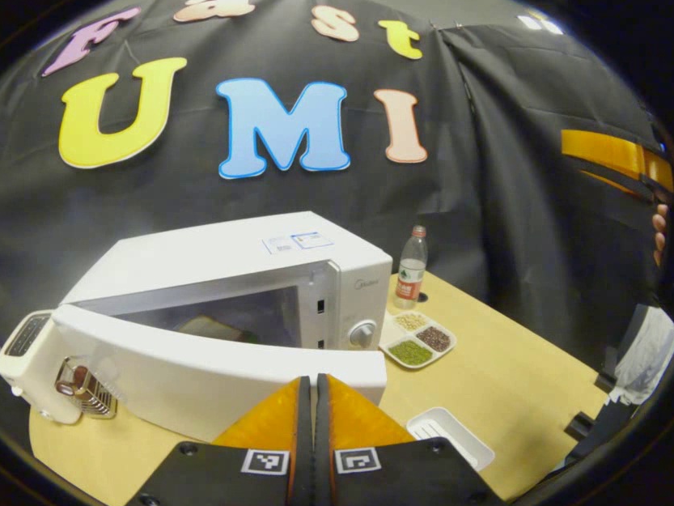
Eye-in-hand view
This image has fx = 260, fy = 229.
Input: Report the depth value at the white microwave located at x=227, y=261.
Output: 0.292 m
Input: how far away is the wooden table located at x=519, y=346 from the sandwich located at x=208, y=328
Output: 0.701 m
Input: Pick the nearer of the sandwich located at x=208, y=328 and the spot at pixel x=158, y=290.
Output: the spot at pixel x=158, y=290
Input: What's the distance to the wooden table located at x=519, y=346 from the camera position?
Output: 0.474 m
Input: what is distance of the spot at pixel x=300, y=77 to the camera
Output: 0.546 m
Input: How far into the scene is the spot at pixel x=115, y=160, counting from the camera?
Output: 0.380 m
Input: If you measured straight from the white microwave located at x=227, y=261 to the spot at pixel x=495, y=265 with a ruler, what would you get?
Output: 0.945 m
